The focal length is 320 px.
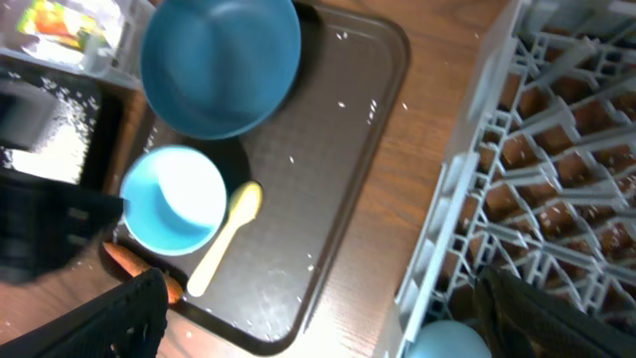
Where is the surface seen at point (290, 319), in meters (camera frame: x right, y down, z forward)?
(-0.028, 0.166, 0.375)

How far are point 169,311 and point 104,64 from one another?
30.9cm

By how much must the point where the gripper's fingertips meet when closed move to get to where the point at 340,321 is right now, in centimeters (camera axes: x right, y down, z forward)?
(2.9, 12.9, 27.0)

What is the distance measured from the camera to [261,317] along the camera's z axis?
38.3cm

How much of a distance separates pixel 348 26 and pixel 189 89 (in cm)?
21.3

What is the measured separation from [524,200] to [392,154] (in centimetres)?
13.7

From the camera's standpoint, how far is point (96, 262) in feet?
1.44

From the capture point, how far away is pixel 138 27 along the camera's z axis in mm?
394

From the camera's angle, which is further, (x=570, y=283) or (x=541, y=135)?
(x=541, y=135)

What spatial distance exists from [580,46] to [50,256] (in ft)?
1.53

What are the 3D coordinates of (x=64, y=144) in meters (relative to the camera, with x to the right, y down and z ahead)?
(-0.361, -0.047, 0.459)

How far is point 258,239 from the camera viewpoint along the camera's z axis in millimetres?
389

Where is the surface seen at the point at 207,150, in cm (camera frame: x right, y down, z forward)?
(-13.7, -3.4, 41.0)

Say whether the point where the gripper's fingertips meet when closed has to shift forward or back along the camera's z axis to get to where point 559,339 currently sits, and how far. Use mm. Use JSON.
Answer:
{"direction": "back", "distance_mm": 30}

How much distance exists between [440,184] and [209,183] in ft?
0.85

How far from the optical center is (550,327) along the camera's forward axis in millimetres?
67

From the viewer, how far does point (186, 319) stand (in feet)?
1.30

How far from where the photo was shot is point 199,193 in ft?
1.29

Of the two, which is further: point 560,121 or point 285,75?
point 285,75

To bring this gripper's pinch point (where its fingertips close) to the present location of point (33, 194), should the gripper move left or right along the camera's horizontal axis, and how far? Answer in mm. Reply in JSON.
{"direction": "left", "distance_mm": 174}

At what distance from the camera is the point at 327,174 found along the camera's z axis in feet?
1.23

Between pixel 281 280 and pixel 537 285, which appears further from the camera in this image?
pixel 281 280

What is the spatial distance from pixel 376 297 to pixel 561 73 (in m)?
0.29

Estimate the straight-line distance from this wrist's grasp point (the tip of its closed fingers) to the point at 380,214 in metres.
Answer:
0.28

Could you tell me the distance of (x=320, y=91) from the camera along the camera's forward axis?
1.255 feet
